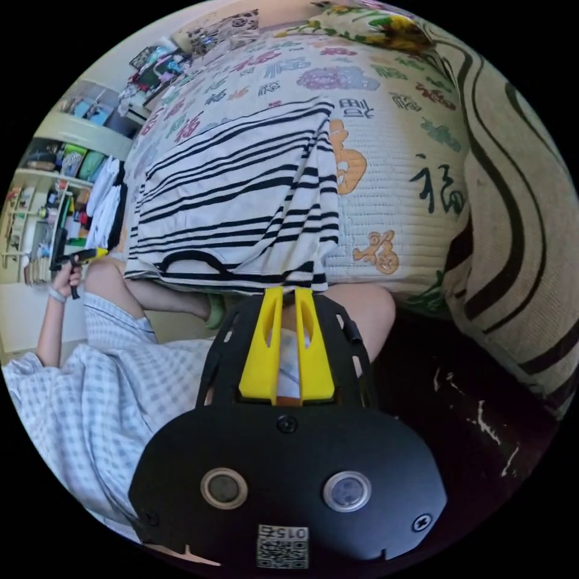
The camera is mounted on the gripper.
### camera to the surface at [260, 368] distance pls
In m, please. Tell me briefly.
The surface at [260, 368] sits 0.068 m from the camera.

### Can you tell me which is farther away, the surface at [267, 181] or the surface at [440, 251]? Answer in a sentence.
Given the surface at [267, 181] and the surface at [440, 251], the farther one from the lens is the surface at [267, 181].

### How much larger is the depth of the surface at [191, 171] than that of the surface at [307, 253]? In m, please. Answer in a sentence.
The range offset of the surface at [191, 171] beyond the surface at [307, 253] is 0.076 m.

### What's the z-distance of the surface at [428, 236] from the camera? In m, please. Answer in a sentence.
The distance between the lens and the surface at [428, 236] is 0.206 m.

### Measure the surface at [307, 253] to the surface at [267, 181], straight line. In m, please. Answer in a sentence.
distance from the surface at [307, 253] to the surface at [267, 181] is roughly 0.153 m

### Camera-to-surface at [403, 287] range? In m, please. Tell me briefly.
The surface at [403, 287] is at a depth of 0.238 m.

